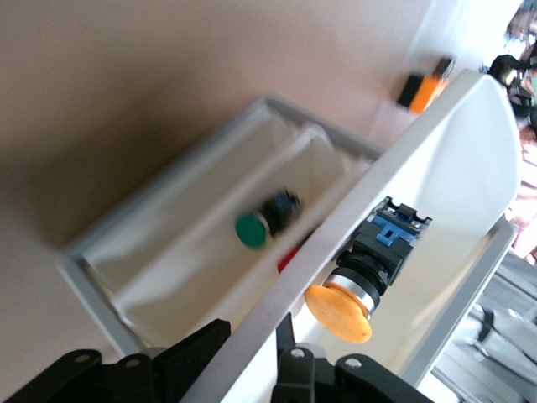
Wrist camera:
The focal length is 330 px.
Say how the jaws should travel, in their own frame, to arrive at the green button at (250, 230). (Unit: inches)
0.4 in left, 0.9 in up, 6.4 in forward.
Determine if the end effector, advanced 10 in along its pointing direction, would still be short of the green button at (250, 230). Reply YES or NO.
NO.
